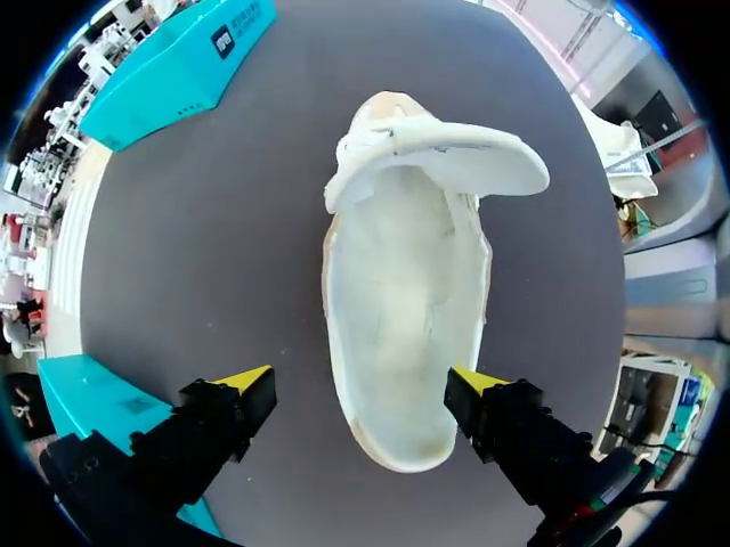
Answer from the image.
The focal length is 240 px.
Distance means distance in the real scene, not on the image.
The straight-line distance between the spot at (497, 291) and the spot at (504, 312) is 2.3 cm.
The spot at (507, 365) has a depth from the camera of 20.3 cm.
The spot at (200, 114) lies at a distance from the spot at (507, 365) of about 51.5 cm.
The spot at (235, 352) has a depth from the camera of 20.6 cm.
